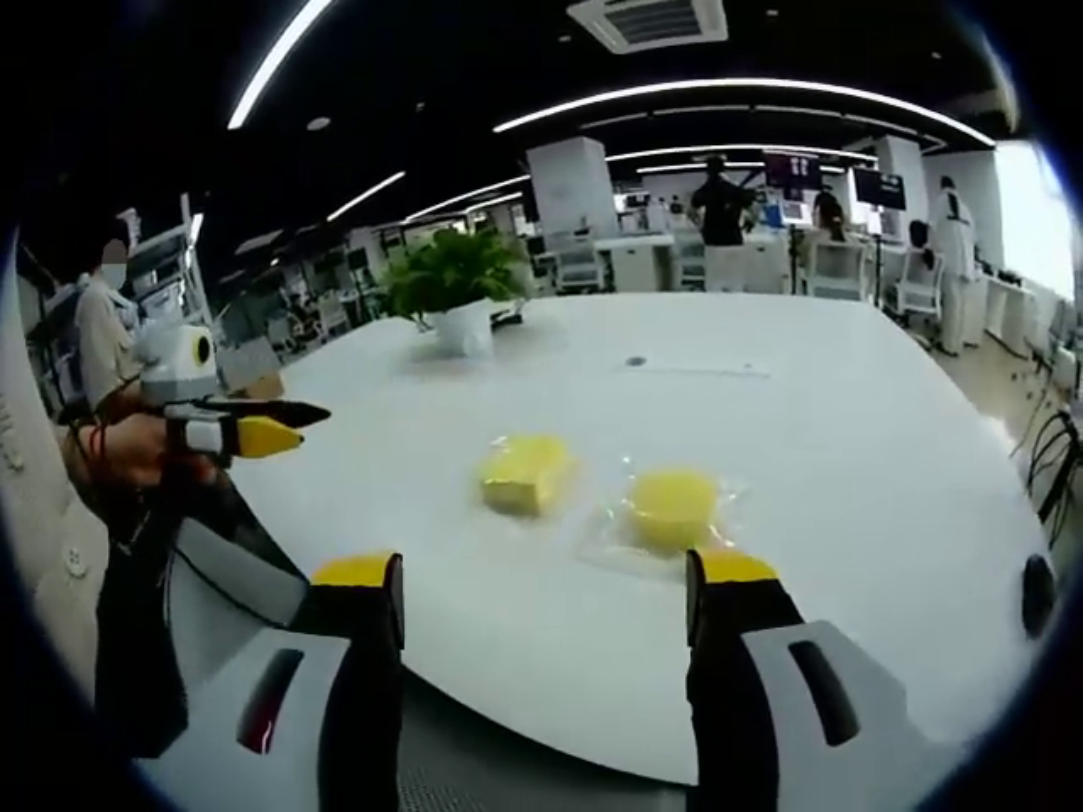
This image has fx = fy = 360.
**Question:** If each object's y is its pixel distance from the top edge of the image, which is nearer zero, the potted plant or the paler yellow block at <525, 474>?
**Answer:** the potted plant

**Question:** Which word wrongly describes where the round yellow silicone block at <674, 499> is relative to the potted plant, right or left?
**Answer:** left

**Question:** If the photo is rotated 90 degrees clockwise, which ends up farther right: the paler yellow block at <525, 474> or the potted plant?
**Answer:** the potted plant

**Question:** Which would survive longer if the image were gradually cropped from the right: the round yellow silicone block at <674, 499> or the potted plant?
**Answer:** the potted plant

